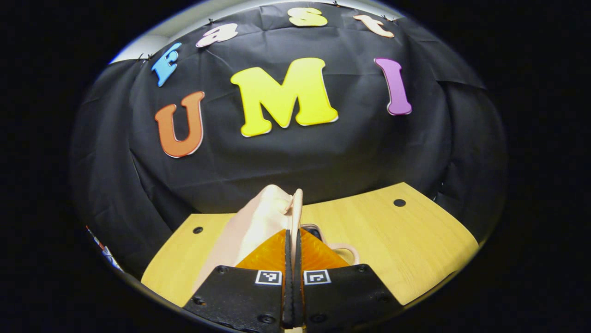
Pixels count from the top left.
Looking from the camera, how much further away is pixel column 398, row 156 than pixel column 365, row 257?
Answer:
My estimate is 21.3 centimeters.
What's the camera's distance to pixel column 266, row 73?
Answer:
It's about 39.9 centimeters away.
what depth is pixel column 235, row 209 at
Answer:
About 57.0 centimeters from the camera.
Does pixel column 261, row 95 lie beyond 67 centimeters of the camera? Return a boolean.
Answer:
False
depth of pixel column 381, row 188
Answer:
I'd estimate 56.0 centimeters.
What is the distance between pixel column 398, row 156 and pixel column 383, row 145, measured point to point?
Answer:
They're about 10.7 centimeters apart.
